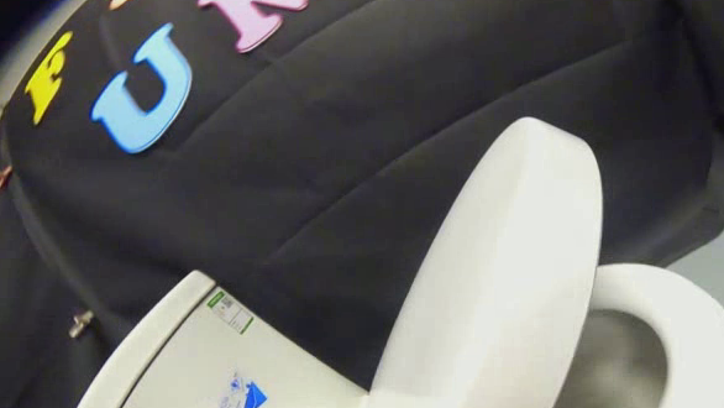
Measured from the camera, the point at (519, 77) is 0.69 m away.
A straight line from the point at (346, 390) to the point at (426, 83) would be 0.60 m long.
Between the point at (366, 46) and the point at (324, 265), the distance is 0.51 m.
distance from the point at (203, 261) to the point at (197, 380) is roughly 0.59 m
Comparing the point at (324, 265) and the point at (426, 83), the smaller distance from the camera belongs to the point at (426, 83).
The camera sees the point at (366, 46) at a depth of 0.74 m.
